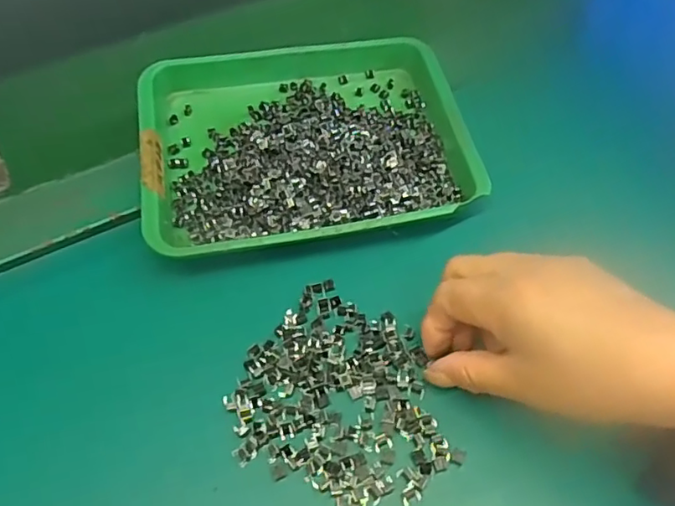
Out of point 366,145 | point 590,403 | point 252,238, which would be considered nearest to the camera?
point 590,403

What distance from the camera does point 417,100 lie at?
426 millimetres

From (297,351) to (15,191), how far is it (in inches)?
9.49

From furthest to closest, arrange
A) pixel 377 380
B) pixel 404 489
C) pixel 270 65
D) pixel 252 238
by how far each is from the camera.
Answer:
pixel 270 65, pixel 252 238, pixel 377 380, pixel 404 489

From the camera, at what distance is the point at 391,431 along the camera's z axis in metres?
0.289

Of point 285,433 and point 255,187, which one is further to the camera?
point 255,187

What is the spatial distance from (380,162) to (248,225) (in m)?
0.098

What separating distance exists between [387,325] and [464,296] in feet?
0.208

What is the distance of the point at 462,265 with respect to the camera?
0.296 meters

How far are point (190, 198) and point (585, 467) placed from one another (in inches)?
10.84

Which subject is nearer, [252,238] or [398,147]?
[252,238]

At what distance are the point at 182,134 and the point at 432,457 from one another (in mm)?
270

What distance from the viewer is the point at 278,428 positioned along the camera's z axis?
0.950 ft

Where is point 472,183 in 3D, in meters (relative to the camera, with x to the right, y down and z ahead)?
(0.087, -0.044, 0.365)

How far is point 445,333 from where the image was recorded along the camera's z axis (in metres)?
0.297

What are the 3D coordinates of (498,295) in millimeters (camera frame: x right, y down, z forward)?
(73, 19, 258)

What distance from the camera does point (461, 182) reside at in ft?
1.233

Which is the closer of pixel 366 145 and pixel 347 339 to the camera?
pixel 347 339

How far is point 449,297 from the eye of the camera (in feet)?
0.925

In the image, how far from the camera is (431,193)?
377 millimetres

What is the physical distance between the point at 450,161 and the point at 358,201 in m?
0.079

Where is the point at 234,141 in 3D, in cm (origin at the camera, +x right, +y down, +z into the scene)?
(-7.1, -7.6, 39.2)

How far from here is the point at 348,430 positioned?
29.0cm
